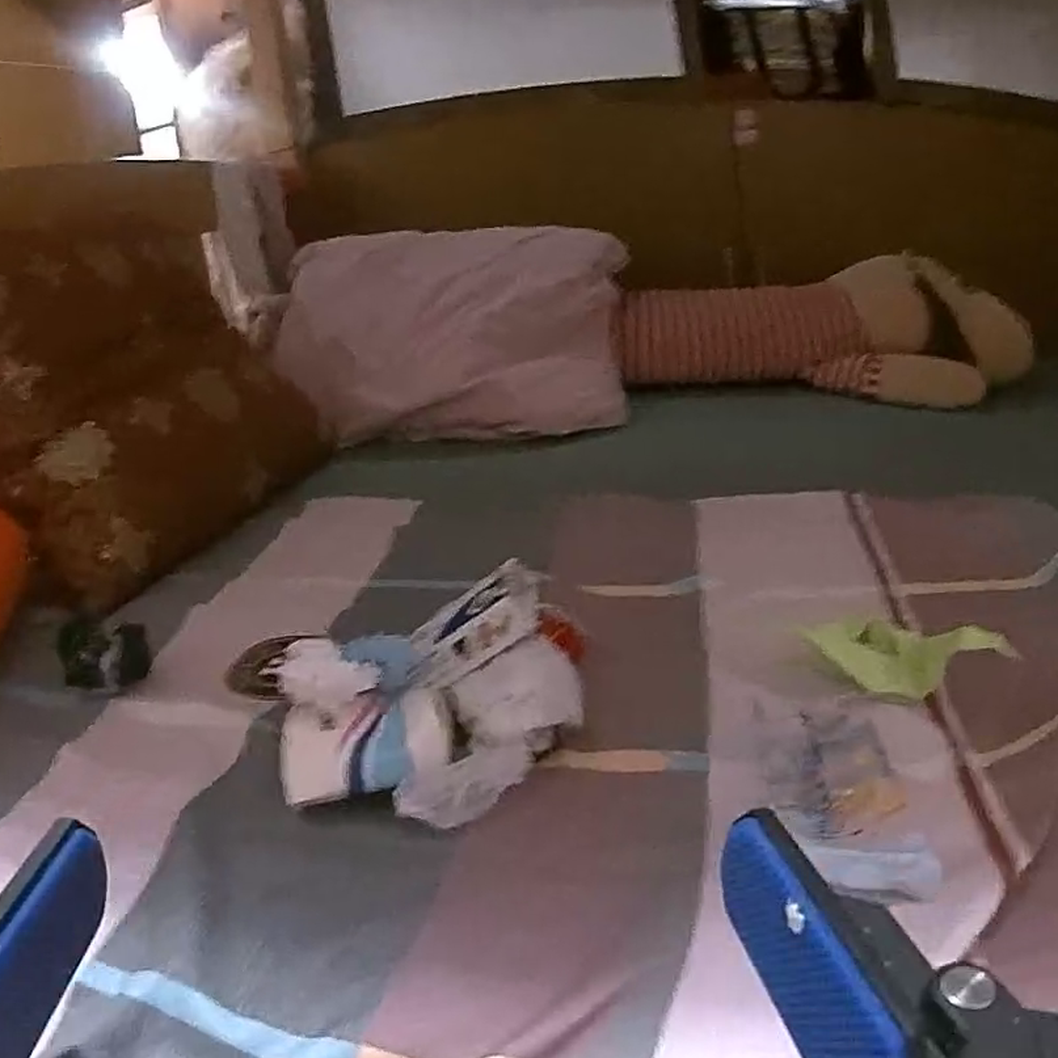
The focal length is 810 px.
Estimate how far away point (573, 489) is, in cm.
80.5
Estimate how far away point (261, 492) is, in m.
0.863
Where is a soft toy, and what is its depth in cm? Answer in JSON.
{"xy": [901, 327], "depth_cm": 98.6}
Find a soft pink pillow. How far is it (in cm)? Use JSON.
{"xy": [479, 332], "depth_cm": 104.6}
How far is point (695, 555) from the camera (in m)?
0.634
